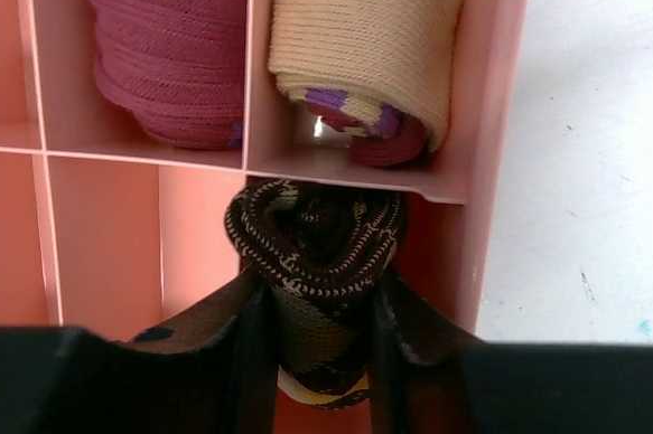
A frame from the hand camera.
the pink tray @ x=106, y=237 horizontal side vs hand:
Left
